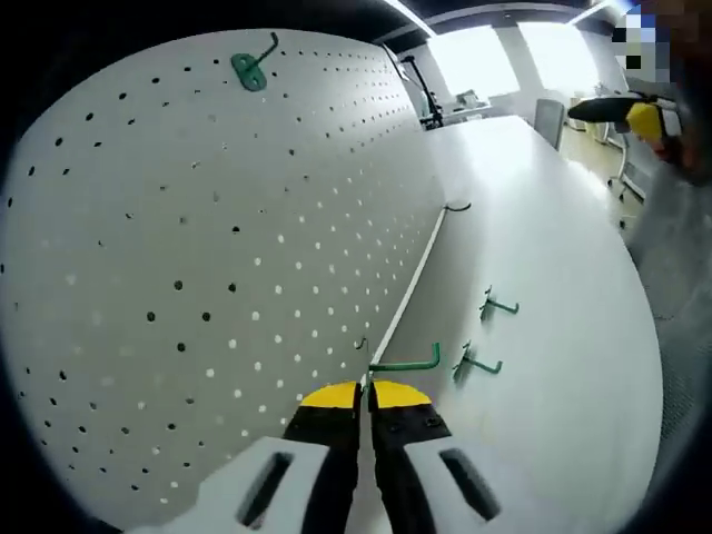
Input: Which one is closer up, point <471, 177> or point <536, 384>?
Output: point <536, 384>
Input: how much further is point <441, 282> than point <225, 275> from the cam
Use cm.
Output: approx. 19.0cm
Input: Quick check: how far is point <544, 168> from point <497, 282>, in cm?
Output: approx. 45.3cm
